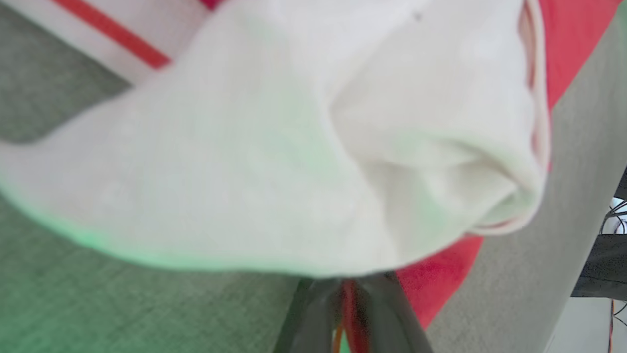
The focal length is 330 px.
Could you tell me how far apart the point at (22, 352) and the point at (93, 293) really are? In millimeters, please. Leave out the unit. 16
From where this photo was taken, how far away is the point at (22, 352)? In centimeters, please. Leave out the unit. 6.8
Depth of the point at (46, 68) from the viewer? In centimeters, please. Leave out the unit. 7.0
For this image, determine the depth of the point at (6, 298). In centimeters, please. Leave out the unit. 6.7
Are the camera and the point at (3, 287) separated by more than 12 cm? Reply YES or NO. NO.
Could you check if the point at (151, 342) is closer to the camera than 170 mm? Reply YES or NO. YES.
